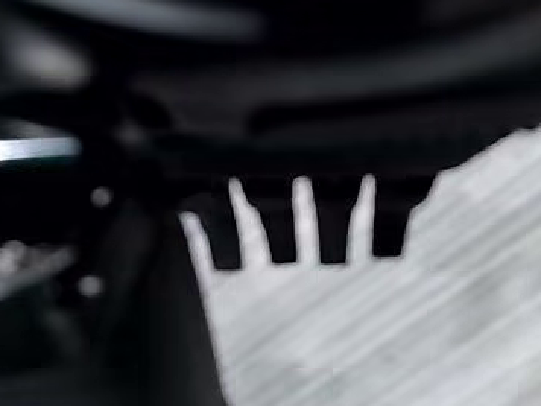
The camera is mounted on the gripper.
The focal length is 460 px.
Checking the spot at pixel x=473, y=244 against the spot at pixel x=126, y=260, the one with less depth is the spot at pixel x=126, y=260.
Between the spot at pixel x=432, y=397 and the spot at pixel x=424, y=244, the distance is twenty centimetres.
Of the spot at pixel x=259, y=327 and the spot at pixel x=432, y=397, the one nearer the lens is the spot at pixel x=432, y=397.
The spot at pixel x=477, y=365 lies at roughly fifty-three centimetres from the camera.
The depth at the spot at pixel x=424, y=244 is sixty centimetres.
The spot at pixel x=459, y=260 lies at roughly fifty-eight centimetres from the camera.
